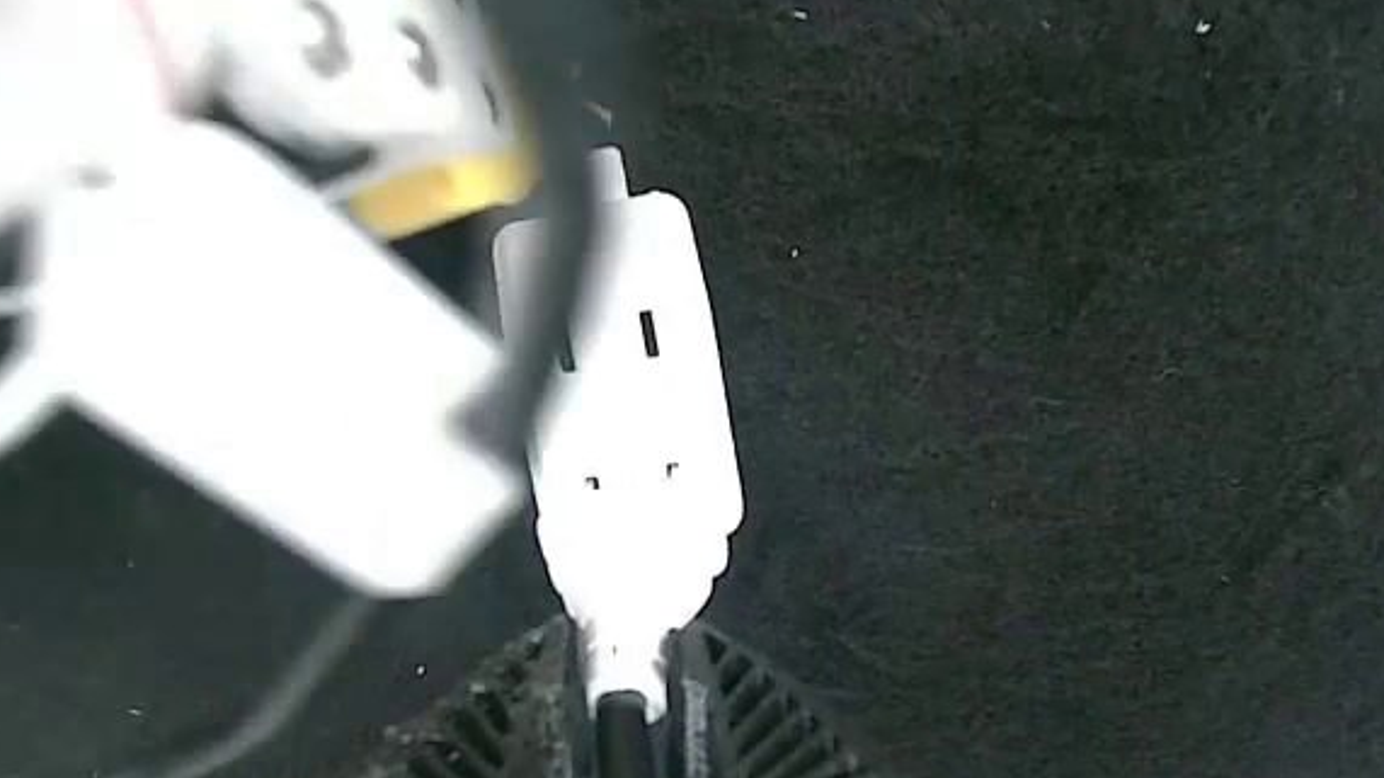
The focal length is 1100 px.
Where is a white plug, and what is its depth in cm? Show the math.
Position in the image: (636, 478)
Edge pixels: (533, 444), (729, 423)
Size in the image = √((729 − 533)² + (444 − 423)²) = 197 px
True size ≈ 2.6 cm
Depth = focal length × true size ÷ size in the image = 1100 × 2.6 ÷ 197 = 14.5 cm
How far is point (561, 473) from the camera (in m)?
0.146
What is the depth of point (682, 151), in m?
0.162
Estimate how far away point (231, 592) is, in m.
0.185
